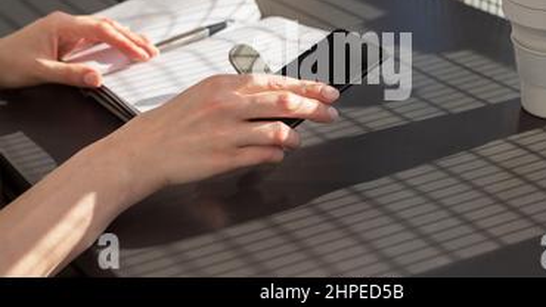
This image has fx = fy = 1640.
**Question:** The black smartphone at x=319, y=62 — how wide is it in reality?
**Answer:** approx. 0.07 m

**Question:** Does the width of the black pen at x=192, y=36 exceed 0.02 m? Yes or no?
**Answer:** no

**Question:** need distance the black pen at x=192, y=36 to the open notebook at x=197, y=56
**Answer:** approx. 0.05 m

